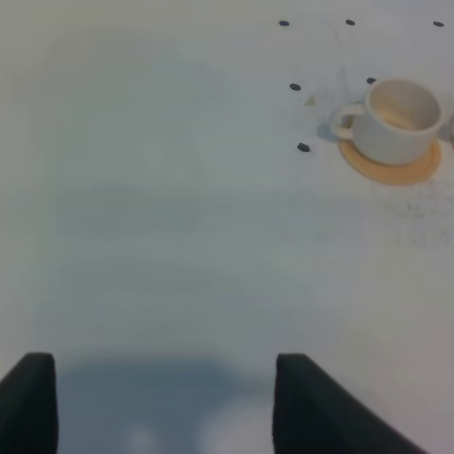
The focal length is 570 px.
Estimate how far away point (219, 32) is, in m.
0.480
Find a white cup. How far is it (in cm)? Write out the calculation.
Location: (398, 118)
Edge pixels: (365, 154), (415, 82)
Apparent size = sqrt((415 - 365)^2 + (154 - 82)^2) = 88 px
Physical size ≈ 6.0 cm
Depth = focal length * physical size / apparent size = 570 * 6.0 / 88 = 38.9 cm
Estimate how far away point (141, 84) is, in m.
0.442
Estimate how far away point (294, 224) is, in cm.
36.3
